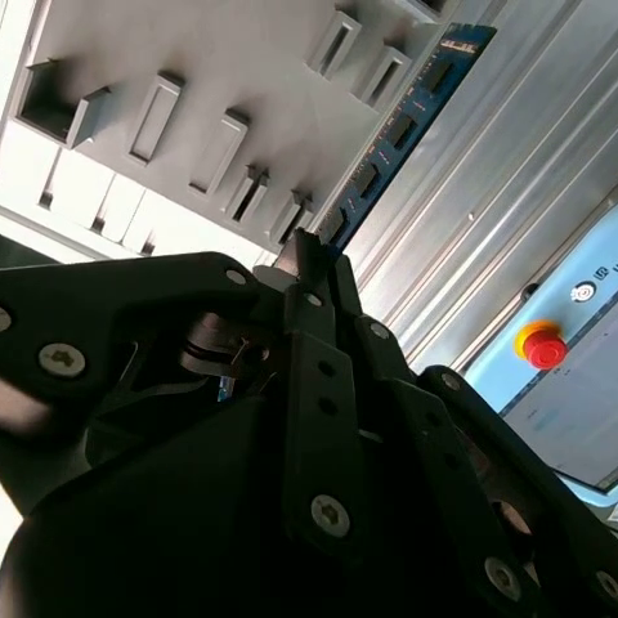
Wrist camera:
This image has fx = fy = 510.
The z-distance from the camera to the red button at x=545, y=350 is 14.8 inches.
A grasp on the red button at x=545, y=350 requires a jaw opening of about 1.2 inches.
